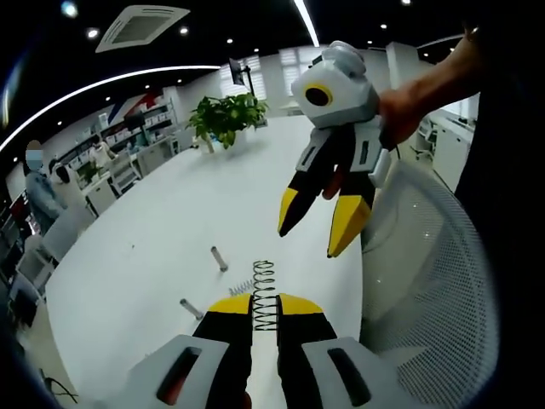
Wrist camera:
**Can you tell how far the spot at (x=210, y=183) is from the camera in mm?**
The spot at (x=210, y=183) sits about 654mm away.

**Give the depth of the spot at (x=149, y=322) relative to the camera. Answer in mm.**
Approximately 237mm.

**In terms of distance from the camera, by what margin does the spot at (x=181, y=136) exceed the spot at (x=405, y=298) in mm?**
Roughly 1375mm.

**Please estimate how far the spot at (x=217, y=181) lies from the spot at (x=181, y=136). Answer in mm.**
Just about 1313mm.

